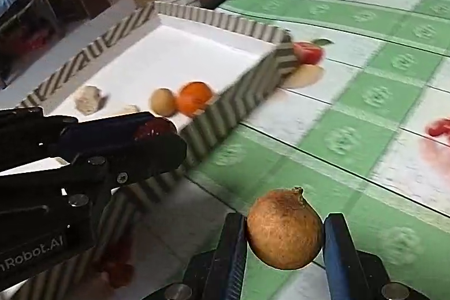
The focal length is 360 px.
Could you tell me the width of the small round brown fruit at pixel (282, 226)?
(A) 3.5 cm
(B) 2.4 cm
Answer: (B)
I want to know how far the small round brown fruit at pixel (282, 226) is from the camera.
(A) 3.7 cm
(B) 7.6 cm
(C) 5.3 cm
(D) 10.9 cm
Answer: (D)
